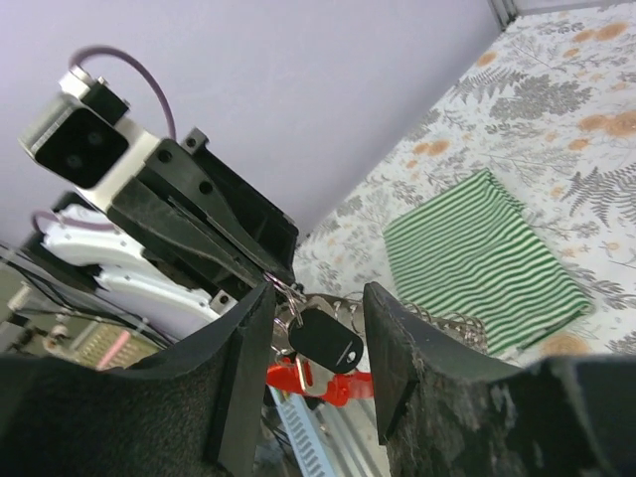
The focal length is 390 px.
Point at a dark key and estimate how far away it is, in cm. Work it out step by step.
Position in the image: (323, 340)
Edges: (294, 321), (358, 363)
Size in the image = √((358 - 294)² + (363 - 321)²) = 77 px
Actual size ≈ 3.4 cm
Distance = focal length × actual size / size in the image = 390 × 3.4 / 77 = 17.2 cm
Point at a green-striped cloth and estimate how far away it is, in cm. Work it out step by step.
Position in the image: (467, 255)
Edges: (428, 309), (535, 235)
Size in the image = √((535 - 428)² + (309 - 235)²) = 130 px
Actual size ≈ 15.5 cm
Distance = focal length × actual size / size in the image = 390 × 15.5 / 130 = 46.5 cm
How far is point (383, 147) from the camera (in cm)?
86.3
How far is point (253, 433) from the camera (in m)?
0.105
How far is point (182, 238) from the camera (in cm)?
20.7
